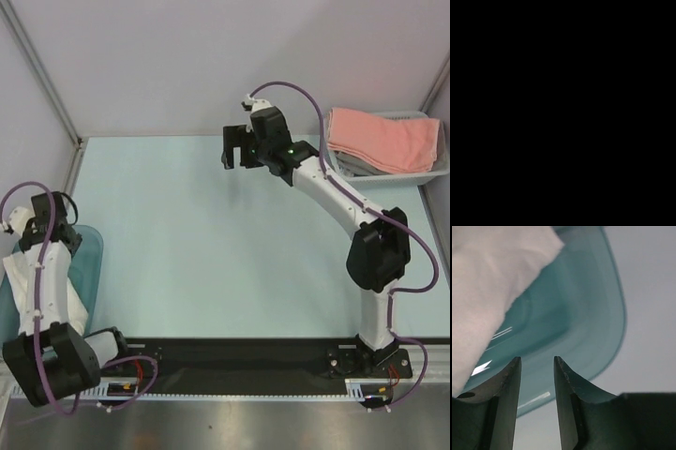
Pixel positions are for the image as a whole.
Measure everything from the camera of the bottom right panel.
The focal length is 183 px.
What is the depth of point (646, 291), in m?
0.28
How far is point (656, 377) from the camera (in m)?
0.32
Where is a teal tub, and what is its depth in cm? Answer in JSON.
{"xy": [584, 319], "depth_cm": 28.0}
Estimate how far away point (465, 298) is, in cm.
22.6
